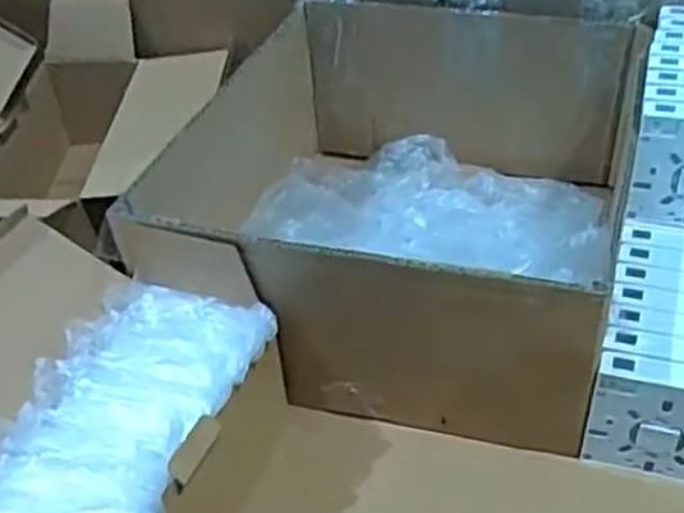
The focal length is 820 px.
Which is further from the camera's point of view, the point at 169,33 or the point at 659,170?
the point at 169,33

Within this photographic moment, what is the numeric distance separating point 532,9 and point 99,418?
467 mm

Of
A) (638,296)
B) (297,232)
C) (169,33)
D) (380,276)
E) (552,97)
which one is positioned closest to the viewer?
(380,276)

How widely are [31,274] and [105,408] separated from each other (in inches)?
4.11

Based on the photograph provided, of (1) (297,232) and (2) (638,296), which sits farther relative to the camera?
(1) (297,232)

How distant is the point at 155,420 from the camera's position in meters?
0.462

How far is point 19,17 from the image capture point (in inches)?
33.17

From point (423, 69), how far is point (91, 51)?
1.051 feet

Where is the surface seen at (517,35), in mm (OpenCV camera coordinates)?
(148, -186, 687)

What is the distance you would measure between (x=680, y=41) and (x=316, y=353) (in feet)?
1.157

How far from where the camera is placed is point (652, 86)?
0.551 metres

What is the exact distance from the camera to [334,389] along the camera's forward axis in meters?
0.548

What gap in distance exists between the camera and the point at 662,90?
1.792 feet

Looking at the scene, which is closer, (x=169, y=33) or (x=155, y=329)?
(x=155, y=329)

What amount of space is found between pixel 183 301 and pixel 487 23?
0.359 m

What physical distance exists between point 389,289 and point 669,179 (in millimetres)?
221

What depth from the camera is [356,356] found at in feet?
1.706

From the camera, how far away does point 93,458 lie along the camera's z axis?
43.5 centimetres

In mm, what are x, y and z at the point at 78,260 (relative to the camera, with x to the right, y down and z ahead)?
(-168, 3, 539)

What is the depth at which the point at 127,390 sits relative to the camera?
0.480 meters

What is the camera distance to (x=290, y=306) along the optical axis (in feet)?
1.674

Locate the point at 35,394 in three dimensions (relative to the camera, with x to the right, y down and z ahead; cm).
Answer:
(-17.0, 7.7, 46.8)

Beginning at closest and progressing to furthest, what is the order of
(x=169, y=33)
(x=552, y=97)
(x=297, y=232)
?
(x=297, y=232) < (x=552, y=97) < (x=169, y=33)
